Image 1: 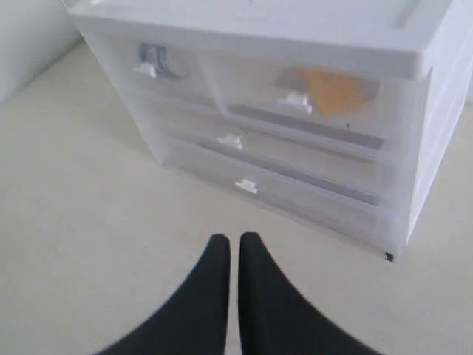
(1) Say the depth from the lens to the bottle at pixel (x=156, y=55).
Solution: approximately 37 centimetres
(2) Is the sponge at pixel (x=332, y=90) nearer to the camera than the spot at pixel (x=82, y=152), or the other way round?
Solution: the sponge at pixel (x=332, y=90)
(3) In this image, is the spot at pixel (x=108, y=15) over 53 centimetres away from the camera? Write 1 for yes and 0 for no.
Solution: 0
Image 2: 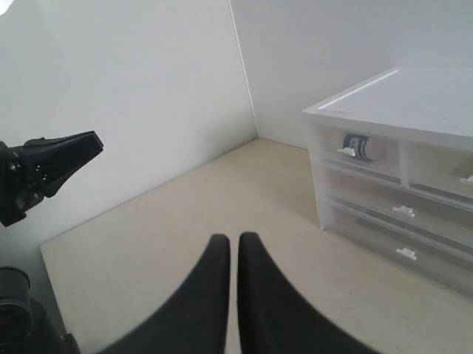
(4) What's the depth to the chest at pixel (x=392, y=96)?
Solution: approximately 57 centimetres
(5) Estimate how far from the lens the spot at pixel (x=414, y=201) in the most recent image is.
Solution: approximately 50 centimetres
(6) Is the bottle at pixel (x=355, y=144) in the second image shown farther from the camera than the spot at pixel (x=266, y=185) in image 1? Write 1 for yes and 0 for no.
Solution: 1
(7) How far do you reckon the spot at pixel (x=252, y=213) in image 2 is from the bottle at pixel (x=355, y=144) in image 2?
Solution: approximately 33 centimetres
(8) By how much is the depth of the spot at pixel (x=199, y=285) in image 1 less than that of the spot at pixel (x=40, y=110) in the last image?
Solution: 77 centimetres
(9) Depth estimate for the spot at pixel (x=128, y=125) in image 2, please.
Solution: approximately 98 centimetres
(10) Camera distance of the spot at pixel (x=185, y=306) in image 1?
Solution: approximately 7 centimetres
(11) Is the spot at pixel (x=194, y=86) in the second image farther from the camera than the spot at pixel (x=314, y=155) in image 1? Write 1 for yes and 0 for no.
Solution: 1
